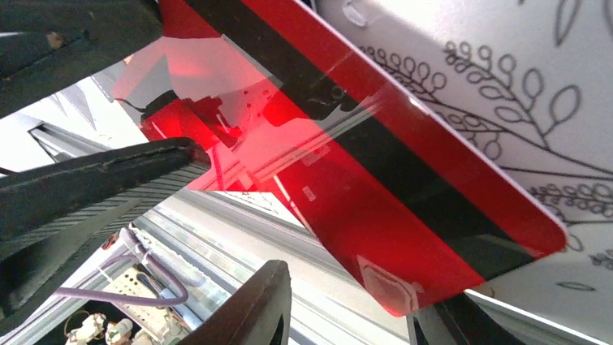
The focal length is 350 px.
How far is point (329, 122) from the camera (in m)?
0.06
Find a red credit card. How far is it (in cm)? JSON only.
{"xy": [317, 134], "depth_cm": 6.5}
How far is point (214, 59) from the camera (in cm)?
7.3
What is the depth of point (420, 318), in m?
0.08
